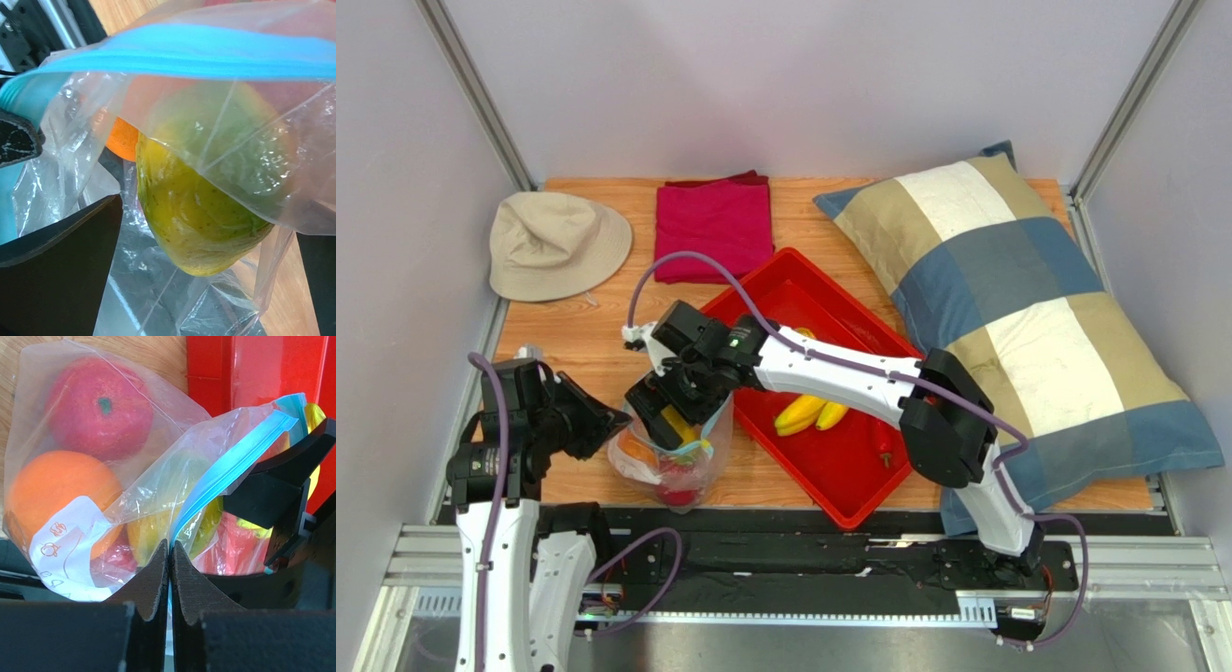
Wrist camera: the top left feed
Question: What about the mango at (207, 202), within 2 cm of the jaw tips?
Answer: no

